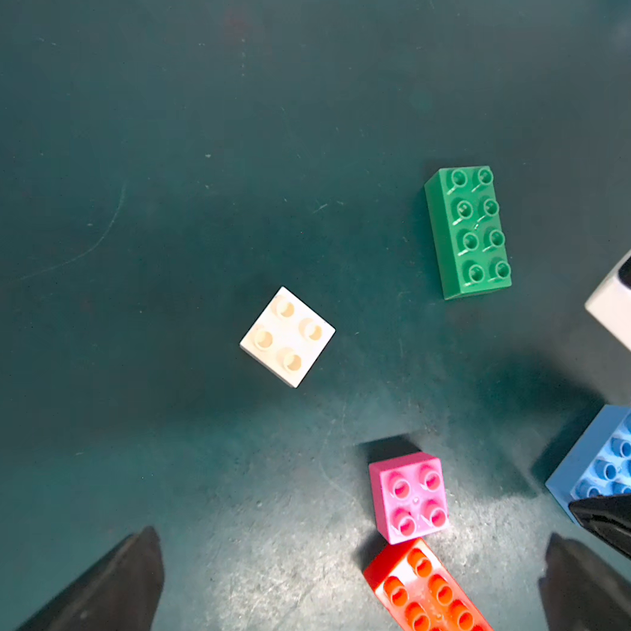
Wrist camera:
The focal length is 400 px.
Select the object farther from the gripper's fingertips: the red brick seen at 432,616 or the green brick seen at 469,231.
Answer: The green brick
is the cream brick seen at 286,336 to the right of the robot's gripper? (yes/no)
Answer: No
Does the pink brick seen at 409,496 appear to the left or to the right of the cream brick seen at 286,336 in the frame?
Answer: Right
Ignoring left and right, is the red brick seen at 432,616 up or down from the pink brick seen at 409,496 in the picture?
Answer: Down
